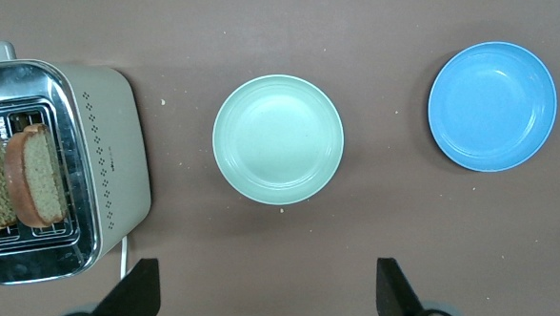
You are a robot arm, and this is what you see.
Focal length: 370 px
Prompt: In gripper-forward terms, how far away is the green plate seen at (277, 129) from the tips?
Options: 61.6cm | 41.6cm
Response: 41.6cm

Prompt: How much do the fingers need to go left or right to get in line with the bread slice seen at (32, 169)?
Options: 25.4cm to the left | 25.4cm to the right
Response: 25.4cm to the left

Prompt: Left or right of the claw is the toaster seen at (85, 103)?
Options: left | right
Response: left

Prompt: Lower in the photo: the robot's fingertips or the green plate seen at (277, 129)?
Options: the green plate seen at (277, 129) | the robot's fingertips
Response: the robot's fingertips

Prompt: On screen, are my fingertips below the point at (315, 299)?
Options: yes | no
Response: no

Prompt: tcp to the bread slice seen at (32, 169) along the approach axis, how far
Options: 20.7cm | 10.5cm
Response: 20.7cm

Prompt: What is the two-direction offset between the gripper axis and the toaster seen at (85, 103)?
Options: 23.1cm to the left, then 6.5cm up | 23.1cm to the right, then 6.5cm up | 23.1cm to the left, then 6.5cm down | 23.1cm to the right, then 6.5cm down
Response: 23.1cm to the left, then 6.5cm up

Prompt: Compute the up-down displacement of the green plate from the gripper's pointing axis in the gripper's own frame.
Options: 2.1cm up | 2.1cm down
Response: 2.1cm up

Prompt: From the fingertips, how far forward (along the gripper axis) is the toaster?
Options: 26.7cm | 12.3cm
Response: 26.7cm

